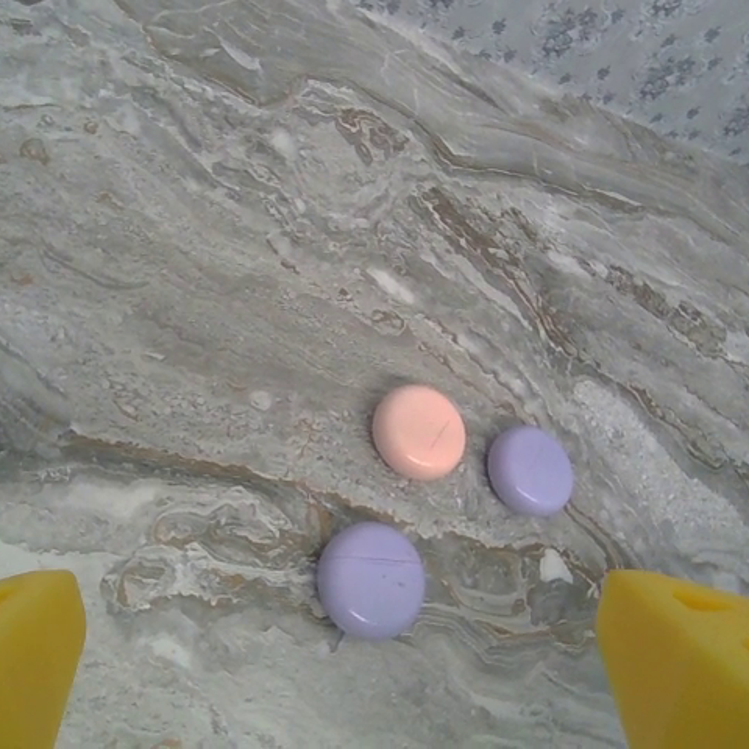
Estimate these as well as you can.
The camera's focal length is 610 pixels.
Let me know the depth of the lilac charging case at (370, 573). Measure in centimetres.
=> It's roughly 26.1 centimetres from the lens.
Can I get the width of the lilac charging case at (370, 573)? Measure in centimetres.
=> 4.9 centimetres or so.
